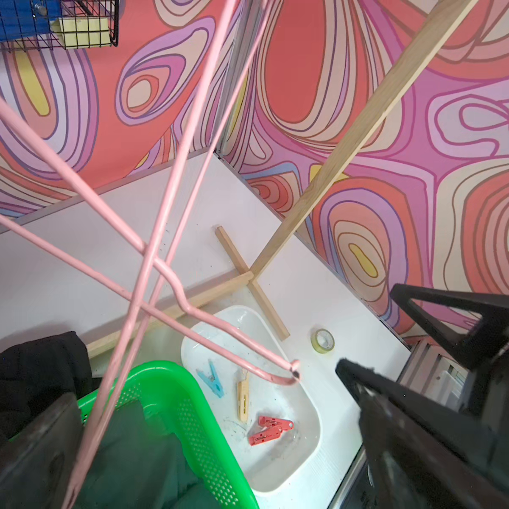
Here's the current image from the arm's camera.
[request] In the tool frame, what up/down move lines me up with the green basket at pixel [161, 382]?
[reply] 10.3 inches down
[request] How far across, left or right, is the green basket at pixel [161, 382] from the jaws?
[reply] 3.3 inches left
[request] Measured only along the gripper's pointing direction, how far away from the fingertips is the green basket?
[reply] About 9.0 inches
